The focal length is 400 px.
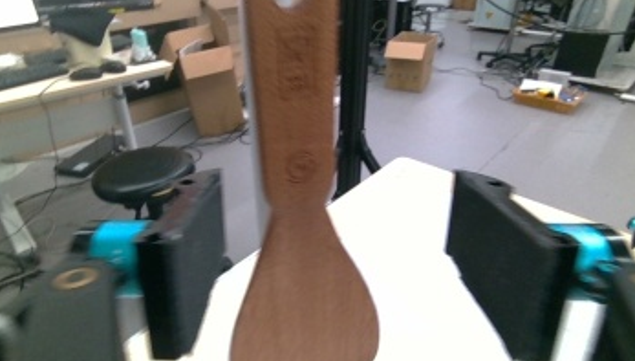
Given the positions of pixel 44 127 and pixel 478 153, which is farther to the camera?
pixel 478 153

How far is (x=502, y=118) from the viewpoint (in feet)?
8.739

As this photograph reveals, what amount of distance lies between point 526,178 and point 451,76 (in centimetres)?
167.1

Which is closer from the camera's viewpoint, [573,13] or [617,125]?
[617,125]

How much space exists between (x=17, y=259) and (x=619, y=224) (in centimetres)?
238.8

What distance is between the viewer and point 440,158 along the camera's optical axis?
2198 millimetres

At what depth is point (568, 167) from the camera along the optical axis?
2.102 metres

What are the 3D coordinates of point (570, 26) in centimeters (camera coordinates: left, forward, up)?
(-197.4, 318.1, 120.5)

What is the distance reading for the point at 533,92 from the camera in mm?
2830

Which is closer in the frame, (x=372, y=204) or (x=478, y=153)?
(x=372, y=204)

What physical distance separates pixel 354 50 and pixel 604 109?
2.300 metres

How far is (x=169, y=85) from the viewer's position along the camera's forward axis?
267.1 cm

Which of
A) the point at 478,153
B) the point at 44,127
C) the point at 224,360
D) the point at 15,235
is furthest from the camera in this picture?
the point at 478,153

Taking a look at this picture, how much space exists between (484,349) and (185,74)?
1962mm

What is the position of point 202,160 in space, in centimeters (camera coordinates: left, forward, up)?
(63.9, 217.2, 11.1)

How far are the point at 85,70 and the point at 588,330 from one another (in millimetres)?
1529

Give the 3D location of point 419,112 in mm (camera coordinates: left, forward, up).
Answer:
(-698, 2755, 464)

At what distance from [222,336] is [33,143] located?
1.636 metres

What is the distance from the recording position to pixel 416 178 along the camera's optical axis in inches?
31.23

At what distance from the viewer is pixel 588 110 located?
9.076 feet

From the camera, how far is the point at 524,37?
14.576 feet

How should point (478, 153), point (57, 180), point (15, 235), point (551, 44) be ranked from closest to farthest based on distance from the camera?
point (15, 235)
point (57, 180)
point (478, 153)
point (551, 44)

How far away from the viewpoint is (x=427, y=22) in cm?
428.0
